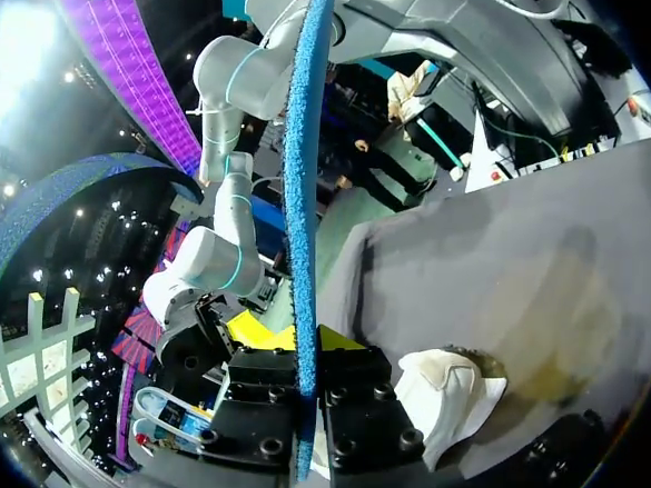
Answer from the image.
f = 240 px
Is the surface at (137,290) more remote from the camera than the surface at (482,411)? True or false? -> true
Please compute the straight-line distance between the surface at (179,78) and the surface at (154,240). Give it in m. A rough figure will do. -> Somewhere around 4.5 metres.
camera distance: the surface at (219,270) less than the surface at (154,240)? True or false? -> true
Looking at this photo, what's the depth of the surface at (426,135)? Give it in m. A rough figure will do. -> Roughly 1.6 metres from the viewpoint.
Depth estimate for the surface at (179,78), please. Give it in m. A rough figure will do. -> Around 3.7 metres.
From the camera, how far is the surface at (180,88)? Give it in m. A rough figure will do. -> Roughly 3.9 metres.
